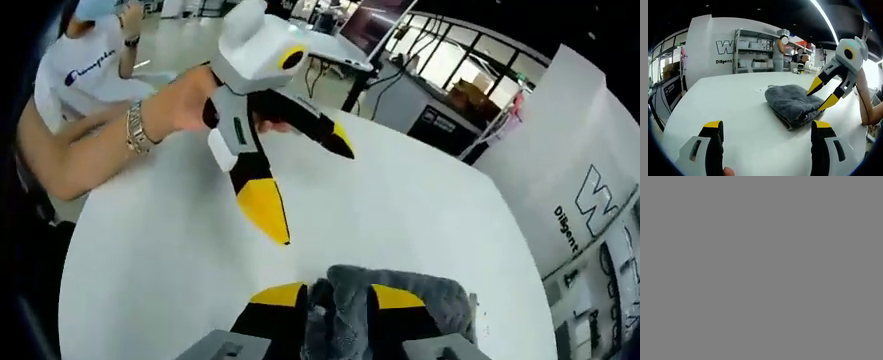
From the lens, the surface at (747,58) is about 2.50 metres away.
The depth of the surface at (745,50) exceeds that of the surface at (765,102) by 2.08 metres.
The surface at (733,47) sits 2.12 metres from the camera.
